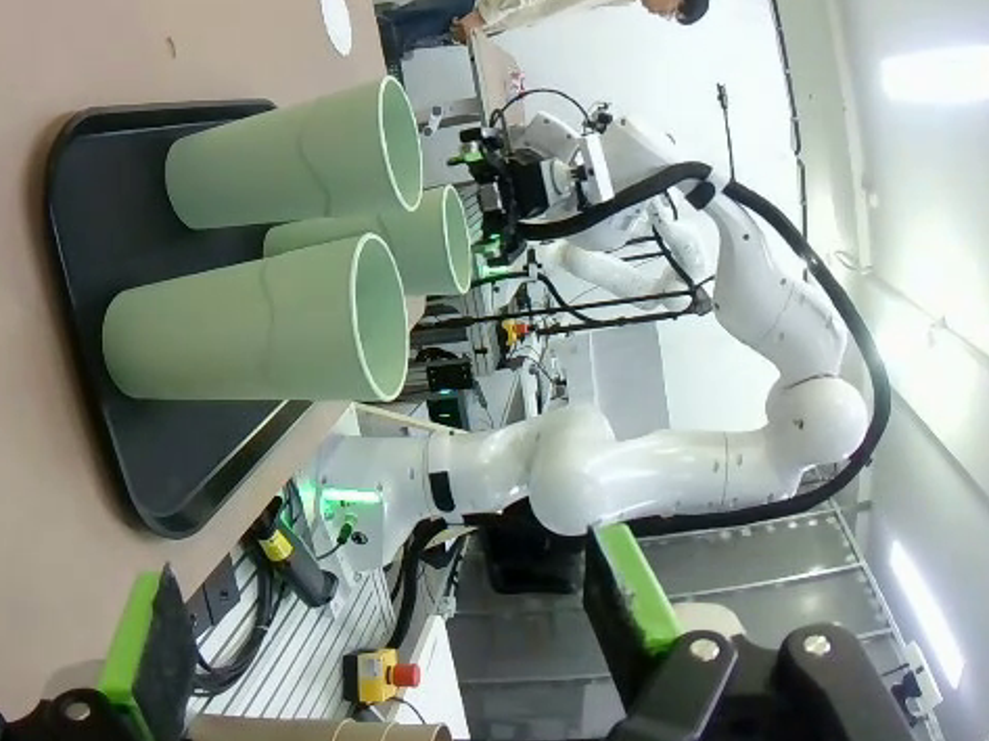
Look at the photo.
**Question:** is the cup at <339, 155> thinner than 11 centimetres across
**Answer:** yes

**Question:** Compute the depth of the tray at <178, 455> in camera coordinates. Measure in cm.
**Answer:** 46.1 centimetres

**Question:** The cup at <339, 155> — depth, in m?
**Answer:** 0.422 metres

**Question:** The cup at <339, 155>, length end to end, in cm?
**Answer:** 16.6 centimetres

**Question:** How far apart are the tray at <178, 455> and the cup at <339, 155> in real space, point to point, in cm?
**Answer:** 21.3 centimetres

